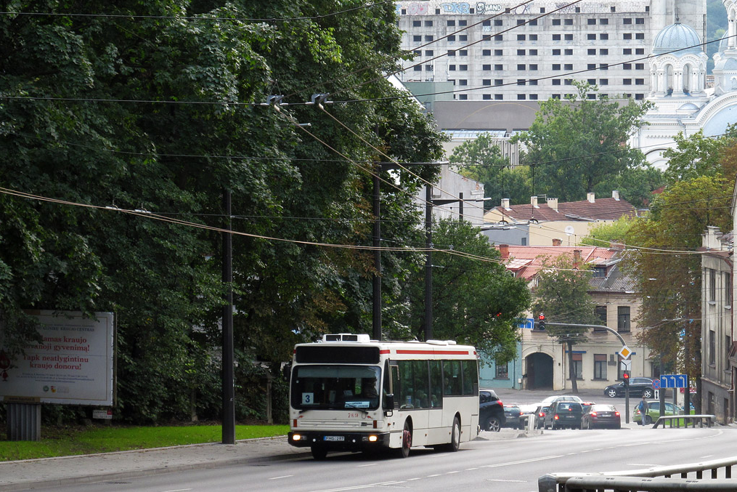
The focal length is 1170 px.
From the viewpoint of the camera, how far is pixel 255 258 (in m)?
29.6

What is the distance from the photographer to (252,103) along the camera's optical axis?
2382 cm

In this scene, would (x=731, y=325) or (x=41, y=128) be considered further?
(x=731, y=325)

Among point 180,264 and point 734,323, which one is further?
point 734,323

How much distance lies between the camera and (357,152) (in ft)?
103

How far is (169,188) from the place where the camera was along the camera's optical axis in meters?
25.5

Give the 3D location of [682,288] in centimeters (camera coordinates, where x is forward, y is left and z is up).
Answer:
(6885, -1861, -249)

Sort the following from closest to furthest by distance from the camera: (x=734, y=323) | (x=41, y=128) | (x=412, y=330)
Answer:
(x=41, y=128) → (x=412, y=330) → (x=734, y=323)

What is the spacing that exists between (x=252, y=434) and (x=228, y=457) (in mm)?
6839

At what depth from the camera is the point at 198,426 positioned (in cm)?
3262

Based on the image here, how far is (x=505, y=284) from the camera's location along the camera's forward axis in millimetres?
47981

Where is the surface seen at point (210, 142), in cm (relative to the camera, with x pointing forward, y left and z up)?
(2592, 351, 231)

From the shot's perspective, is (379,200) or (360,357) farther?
(379,200)

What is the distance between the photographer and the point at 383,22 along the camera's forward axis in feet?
116

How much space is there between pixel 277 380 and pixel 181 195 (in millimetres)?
14490

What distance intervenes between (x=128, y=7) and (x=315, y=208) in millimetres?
8447

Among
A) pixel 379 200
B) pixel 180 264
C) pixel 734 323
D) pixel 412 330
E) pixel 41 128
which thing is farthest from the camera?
pixel 734 323

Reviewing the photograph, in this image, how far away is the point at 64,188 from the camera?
911 inches

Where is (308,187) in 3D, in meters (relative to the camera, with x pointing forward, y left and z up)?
(31.20, 1.59, 1.57)

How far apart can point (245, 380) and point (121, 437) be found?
32.6 feet

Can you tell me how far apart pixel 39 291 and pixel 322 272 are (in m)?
10.8

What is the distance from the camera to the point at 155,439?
27.8 meters

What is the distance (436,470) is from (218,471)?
13.7ft
